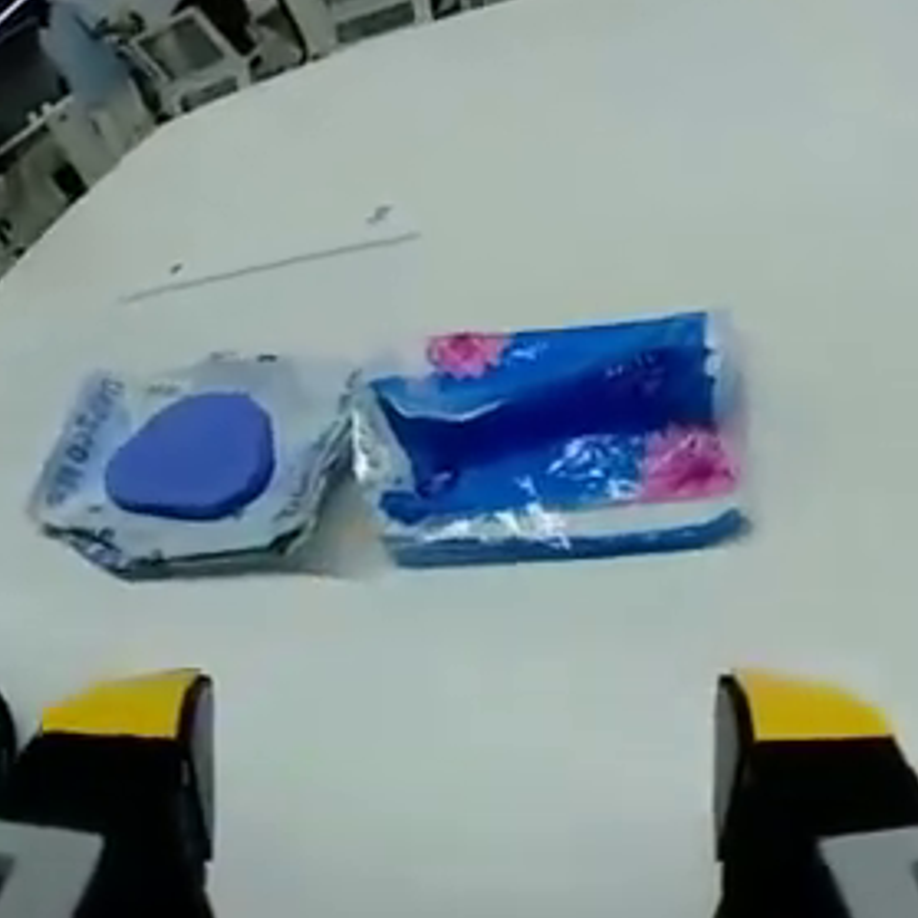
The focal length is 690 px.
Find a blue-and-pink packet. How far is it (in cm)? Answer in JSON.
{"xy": [554, 435], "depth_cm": 24.4}
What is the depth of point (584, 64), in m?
0.55
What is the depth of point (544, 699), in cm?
18.6
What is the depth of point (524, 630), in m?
0.21
